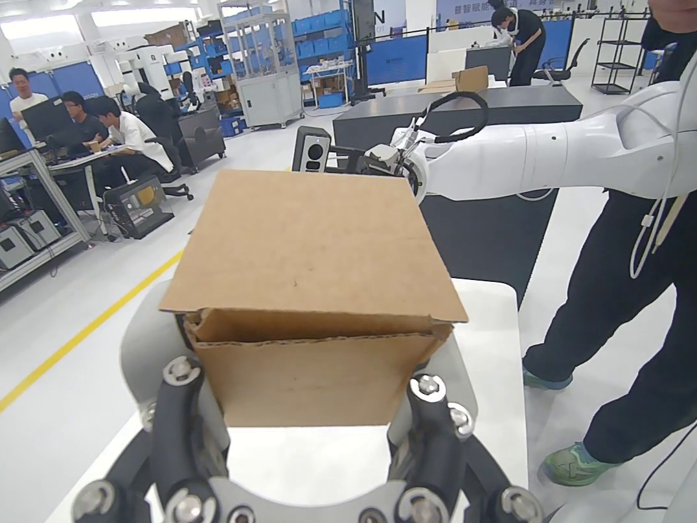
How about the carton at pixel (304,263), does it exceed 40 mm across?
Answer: Yes.
